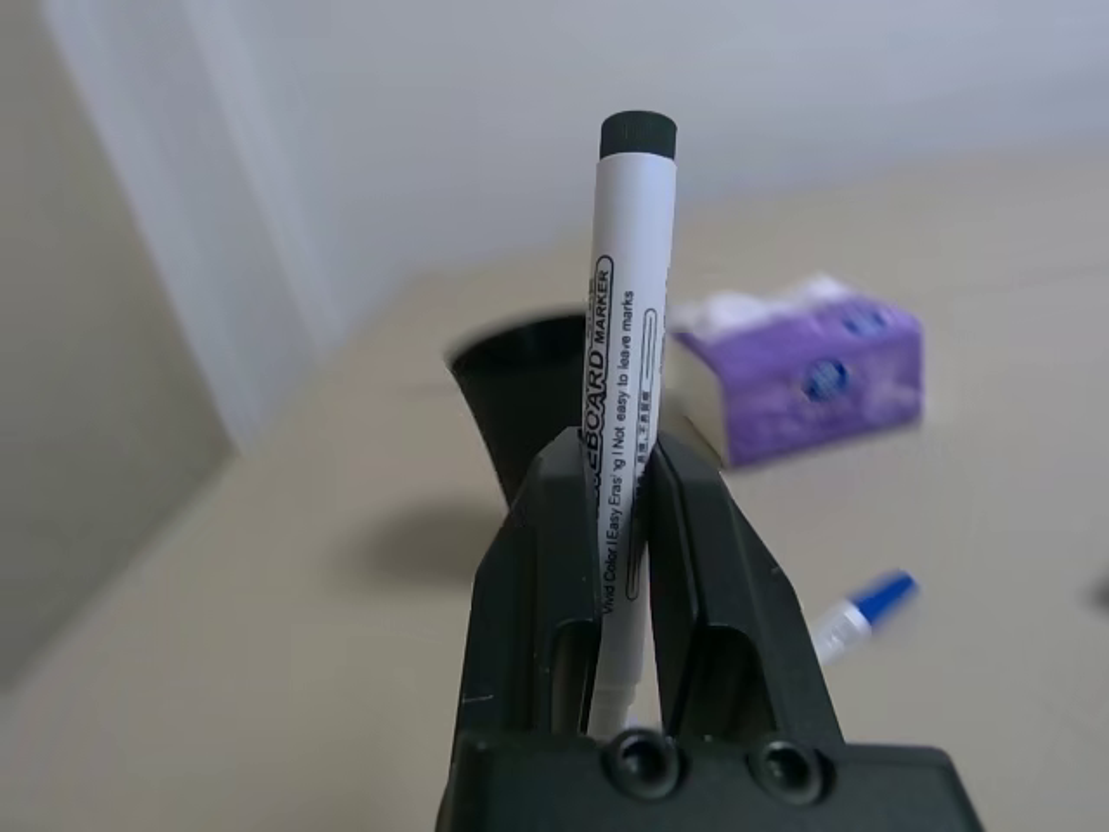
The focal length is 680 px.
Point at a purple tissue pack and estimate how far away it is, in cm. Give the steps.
Pixel: (822, 368)
Endpoints: (677, 396), (921, 333)
Span in the image = √((921 - 677)² + (396 - 333)²) = 252 px
True span ≈ 14.3 cm
Depth = focal length · true span / span in the image = 680 · 14.3 / 252 = 38.6 cm
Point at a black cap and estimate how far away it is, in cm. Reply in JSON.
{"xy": [636, 130], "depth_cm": 10.6}
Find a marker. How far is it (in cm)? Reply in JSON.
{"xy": [636, 172], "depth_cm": 10.6}
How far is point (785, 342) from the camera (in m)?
0.364
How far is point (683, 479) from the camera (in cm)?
10.2
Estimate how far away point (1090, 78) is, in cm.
95.1
